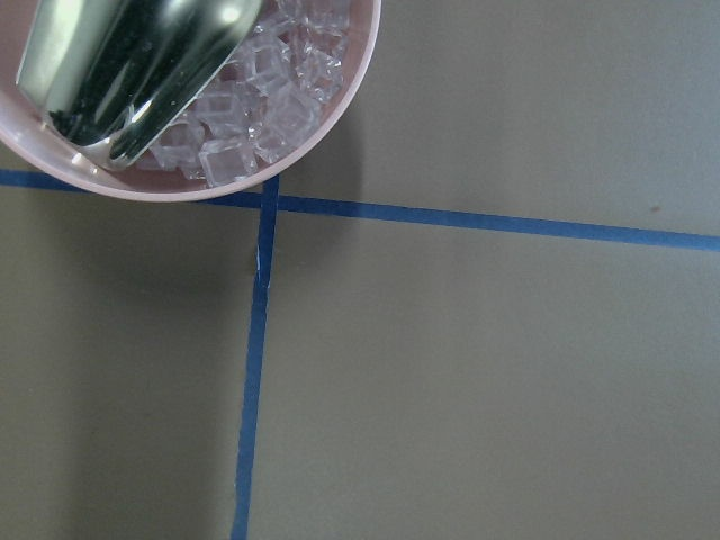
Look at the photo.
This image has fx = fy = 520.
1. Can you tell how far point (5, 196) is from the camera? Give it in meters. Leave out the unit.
0.319
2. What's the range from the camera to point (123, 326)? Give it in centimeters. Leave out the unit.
32.4
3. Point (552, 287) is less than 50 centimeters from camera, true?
Yes
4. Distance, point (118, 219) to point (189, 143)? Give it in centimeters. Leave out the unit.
8.1
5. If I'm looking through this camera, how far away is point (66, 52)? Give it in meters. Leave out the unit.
0.255
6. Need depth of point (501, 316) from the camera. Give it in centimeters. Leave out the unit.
34.7
